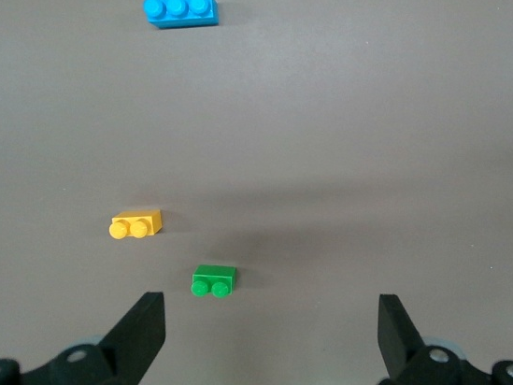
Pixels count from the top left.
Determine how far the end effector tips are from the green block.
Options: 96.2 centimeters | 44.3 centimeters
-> 44.3 centimeters
